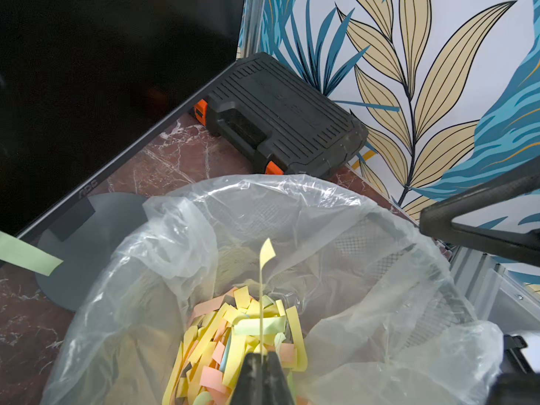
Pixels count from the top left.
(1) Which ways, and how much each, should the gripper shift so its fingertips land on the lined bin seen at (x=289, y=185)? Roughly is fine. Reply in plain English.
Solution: About 1 inch to the right, 1 inch up and 4 inches forward.
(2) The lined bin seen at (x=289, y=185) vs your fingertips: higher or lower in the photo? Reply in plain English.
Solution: The lined bin seen at (x=289, y=185) is higher in the photo.
